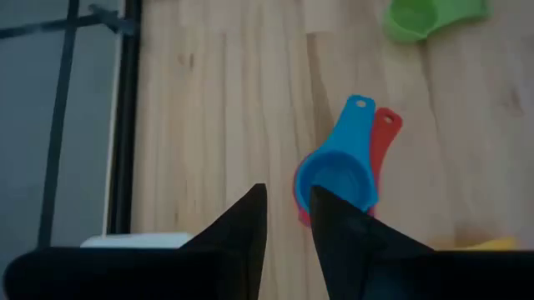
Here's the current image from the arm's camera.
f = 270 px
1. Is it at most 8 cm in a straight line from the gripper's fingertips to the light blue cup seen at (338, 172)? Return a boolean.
false
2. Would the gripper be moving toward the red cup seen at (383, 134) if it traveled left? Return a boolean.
false
